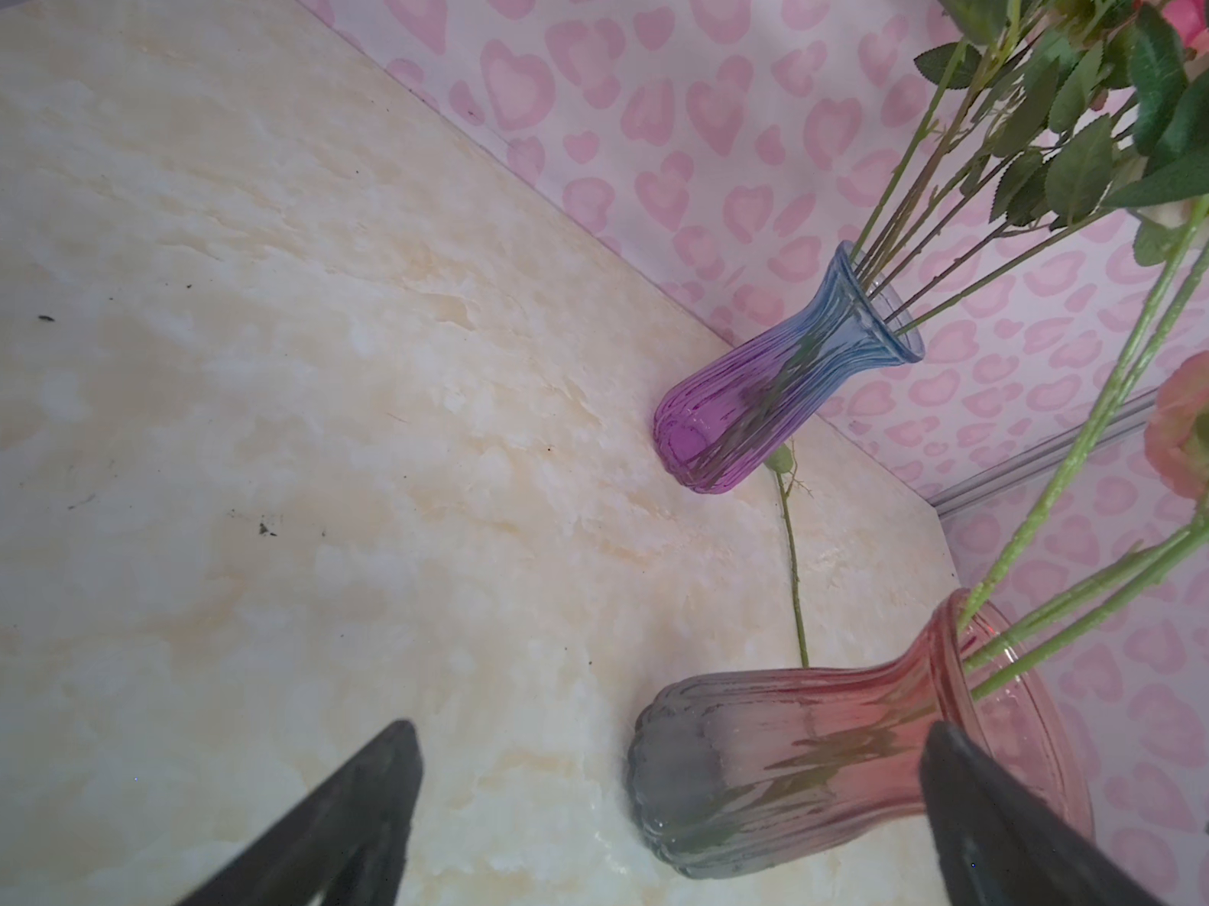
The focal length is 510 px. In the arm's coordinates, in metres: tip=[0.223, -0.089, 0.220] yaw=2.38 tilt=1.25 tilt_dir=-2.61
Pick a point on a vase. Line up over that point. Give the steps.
Vase: pixel (773, 762)
Spot straight below the gripper: (334, 845)
Gap right in the picture ≈ 0.161 m
Gap up in the picture ≈ 0.032 m
Picture right, in the arm's axes = (cos(yaw), sin(yaw)) = (cos(2.38), sin(2.38)) = (-0.724, 0.690)
Picture up, in the arm's axes = (-sin(yaw), cos(yaw)) = (-0.690, -0.724)
Move = gap right × picture right + gap up × picture up = 0.161 × (-0.724, 0.690) + 0.032 × (-0.690, -0.724) = (-0.139, 0.088) m
New position = tip + move = (0.223, -0.089) + (-0.139, 0.088) = (0.084, -0.001) m
Distance to move = √((-0.139)² + 0.088²) = 0.165 m
Lined up already (within 0.02 m)? 0.165 ≥ 0.02, so no
